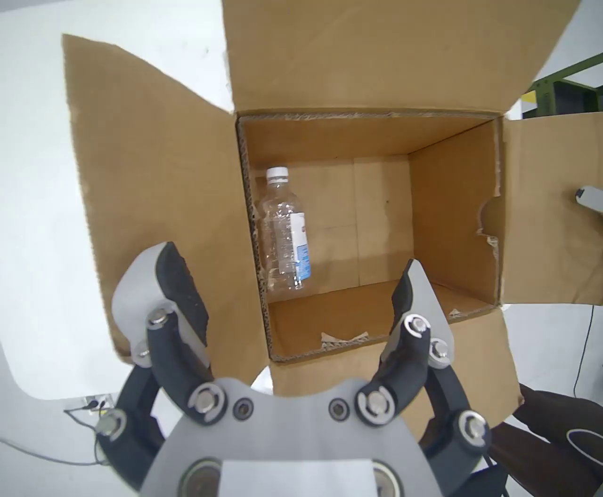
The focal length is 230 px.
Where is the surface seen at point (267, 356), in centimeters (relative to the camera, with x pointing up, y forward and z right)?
(-10.5, 22.1, -2.5)

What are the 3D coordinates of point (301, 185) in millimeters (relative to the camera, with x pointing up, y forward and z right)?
(103, 359, 13)

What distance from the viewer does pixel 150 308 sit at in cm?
8.1

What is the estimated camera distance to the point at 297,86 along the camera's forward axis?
174 mm

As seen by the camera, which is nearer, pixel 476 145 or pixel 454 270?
pixel 476 145

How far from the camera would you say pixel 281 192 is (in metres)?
0.310

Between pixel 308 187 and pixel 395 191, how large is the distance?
161 mm

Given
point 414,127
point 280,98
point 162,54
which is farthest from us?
point 162,54

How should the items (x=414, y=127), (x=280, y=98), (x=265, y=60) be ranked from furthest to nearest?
1. (x=414, y=127)
2. (x=280, y=98)
3. (x=265, y=60)

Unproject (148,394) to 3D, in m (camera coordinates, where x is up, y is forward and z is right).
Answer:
(-0.051, 0.076, -0.051)

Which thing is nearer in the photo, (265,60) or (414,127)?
(265,60)

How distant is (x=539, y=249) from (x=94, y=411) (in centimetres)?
147.7

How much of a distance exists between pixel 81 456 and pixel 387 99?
1663 millimetres

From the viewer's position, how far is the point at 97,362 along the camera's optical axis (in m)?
0.330

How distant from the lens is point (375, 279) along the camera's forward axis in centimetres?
40.7

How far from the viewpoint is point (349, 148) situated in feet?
1.030

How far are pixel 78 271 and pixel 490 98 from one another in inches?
21.91

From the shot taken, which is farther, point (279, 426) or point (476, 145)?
point (476, 145)

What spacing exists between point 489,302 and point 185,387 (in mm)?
368

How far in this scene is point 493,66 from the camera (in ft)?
0.601

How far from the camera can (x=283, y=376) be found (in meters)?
0.215

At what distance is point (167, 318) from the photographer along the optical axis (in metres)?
0.078

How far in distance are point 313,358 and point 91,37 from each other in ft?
1.661
